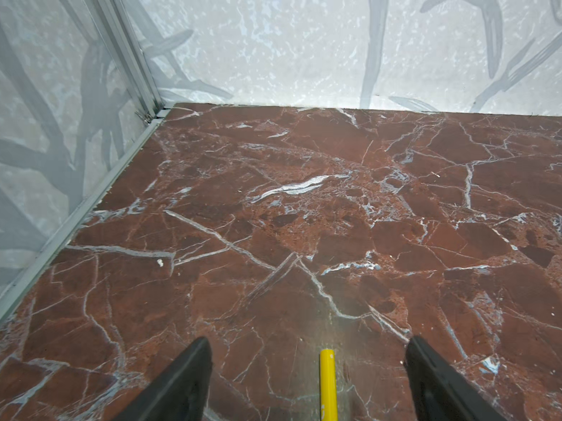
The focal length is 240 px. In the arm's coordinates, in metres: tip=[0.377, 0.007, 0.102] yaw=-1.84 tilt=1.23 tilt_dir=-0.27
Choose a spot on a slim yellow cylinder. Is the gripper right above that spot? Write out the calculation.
Slim yellow cylinder: pixel (328, 386)
Where the gripper would land: (305, 398)
Offset right in the image ≈ 0.015 m
Offset up in the image ≈ 0.004 m
Image right, in the arm's axes = (cos(yaw), sin(yaw)) = (cos(-1.84), sin(-1.84)) = (-0.266, -0.964)
Image up, in the arm's axes = (-sin(yaw), cos(yaw)) = (0.964, -0.266)
Move = offset right · image right + offset up · image up = 0.015 · (-0.266, -0.964) + 0.004 · (0.964, -0.266) = (0.000, -0.016) m
Goal = tip + move = (0.377, 0.007) + (0.000, -0.016) = (0.377, -0.009) m
Distance to move = √(0.000² + (-0.016)²) = 0.016 m
Lined up (within 0.02 m)? 0.016 < 0.02, so yes
